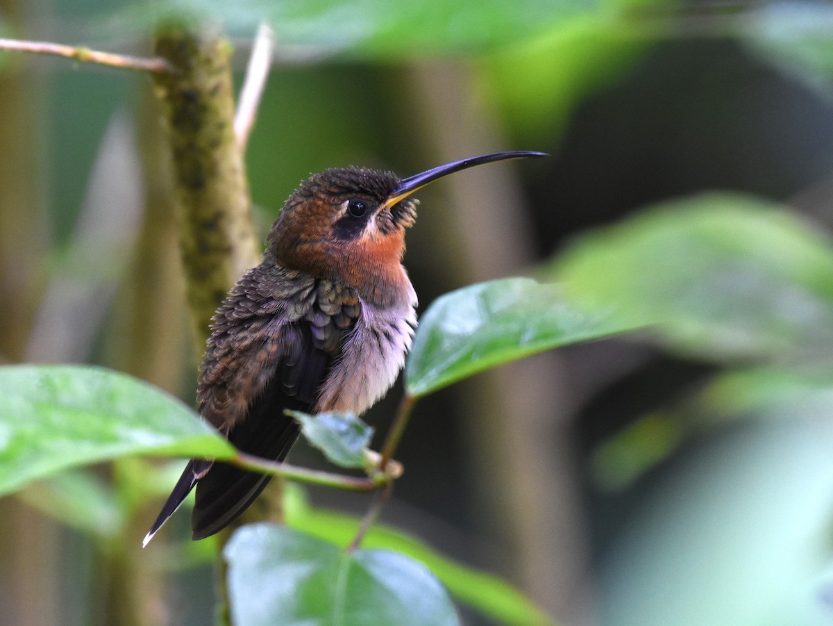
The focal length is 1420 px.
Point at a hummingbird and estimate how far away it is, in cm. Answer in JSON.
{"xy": [309, 328], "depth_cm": 25.7}
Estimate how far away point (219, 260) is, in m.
0.267
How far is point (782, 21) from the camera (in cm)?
33.5
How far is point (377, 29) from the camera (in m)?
0.233
